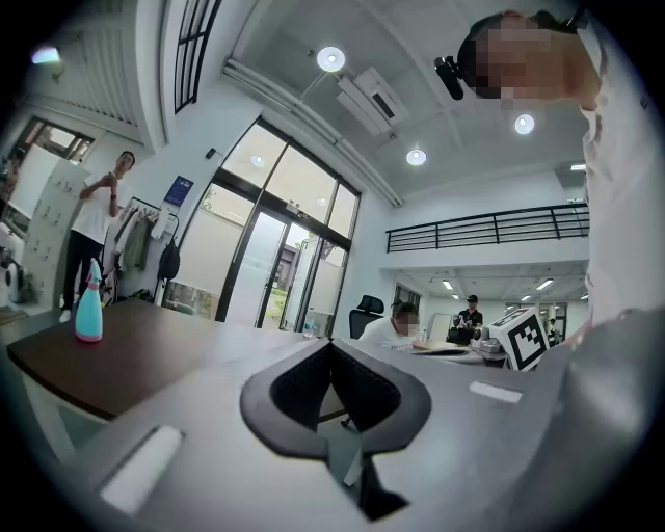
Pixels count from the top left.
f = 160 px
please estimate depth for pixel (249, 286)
2.60 m
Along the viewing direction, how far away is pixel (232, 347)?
0.53 m
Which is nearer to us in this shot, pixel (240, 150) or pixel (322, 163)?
pixel (240, 150)
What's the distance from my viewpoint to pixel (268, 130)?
2.73 m
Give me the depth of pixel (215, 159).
1.92 m
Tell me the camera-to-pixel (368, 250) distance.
4.28 m
